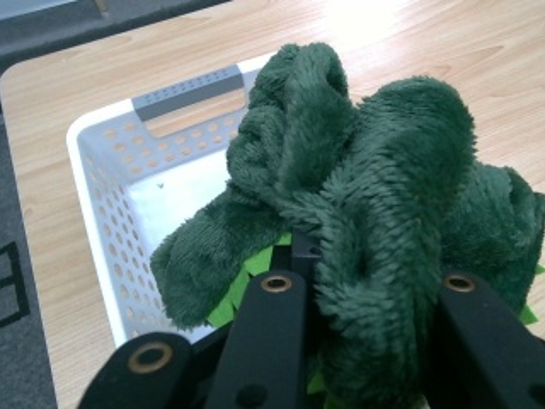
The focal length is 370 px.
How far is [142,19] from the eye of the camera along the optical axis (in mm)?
1237

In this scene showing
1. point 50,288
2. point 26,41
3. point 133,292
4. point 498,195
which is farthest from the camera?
point 26,41

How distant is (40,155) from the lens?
34.2cm

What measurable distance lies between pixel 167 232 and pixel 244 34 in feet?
0.75

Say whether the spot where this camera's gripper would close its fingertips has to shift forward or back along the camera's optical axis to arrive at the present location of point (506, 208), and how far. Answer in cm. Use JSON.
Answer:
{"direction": "back", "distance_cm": 2.3}

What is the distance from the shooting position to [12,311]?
2.954 ft

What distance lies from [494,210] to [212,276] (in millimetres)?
76

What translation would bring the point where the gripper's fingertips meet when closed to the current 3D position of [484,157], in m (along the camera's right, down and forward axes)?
(0.170, -0.050, 0.203)

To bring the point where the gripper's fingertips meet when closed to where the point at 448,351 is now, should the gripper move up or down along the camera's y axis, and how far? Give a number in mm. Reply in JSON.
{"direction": "down", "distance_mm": 18}

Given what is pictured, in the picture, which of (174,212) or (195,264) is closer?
(195,264)

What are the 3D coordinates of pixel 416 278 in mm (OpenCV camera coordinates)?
(26, 13, 65)

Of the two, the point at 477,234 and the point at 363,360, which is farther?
the point at 477,234

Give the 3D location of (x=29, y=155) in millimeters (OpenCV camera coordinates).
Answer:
(-211, -42, 343)

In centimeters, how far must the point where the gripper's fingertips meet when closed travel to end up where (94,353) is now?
23.2

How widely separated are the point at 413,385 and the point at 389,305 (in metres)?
0.02

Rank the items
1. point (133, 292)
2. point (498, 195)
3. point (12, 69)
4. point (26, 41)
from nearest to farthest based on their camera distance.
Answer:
point (498, 195)
point (133, 292)
point (12, 69)
point (26, 41)

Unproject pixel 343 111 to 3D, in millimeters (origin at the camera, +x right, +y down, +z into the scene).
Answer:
(17, -22, 88)

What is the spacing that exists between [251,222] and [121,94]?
315 mm

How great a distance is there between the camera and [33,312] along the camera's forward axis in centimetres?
89.6

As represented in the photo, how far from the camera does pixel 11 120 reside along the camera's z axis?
0.36 metres

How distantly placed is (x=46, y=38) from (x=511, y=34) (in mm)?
1321

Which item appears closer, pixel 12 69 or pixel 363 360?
pixel 363 360

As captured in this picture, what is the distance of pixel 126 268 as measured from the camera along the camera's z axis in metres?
0.24

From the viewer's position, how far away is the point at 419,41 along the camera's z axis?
38.0 cm

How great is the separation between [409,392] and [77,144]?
9.91 inches

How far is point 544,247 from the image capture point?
0.907ft

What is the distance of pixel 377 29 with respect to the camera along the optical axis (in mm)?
390
